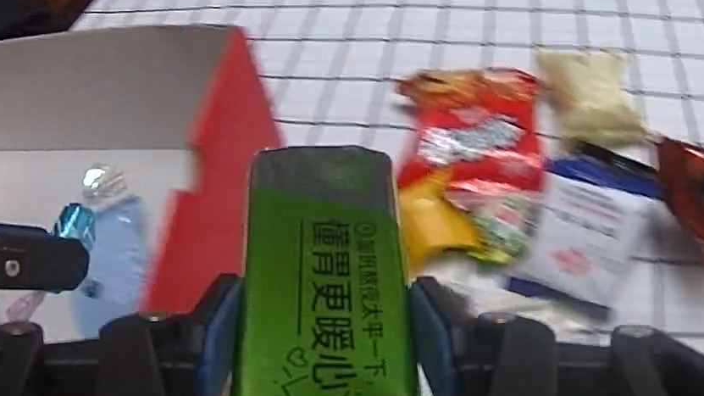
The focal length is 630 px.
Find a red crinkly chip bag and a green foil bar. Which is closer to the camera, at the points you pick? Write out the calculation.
Red crinkly chip bag: at (476, 118), depth ≈ 39.5 cm
Green foil bar: at (325, 370), depth ≈ 12.4 cm
Compare the depths: 12.4 < 39.5
Closer to the camera: green foil bar
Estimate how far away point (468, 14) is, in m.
0.515
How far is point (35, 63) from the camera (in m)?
0.420
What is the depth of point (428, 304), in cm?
12.5
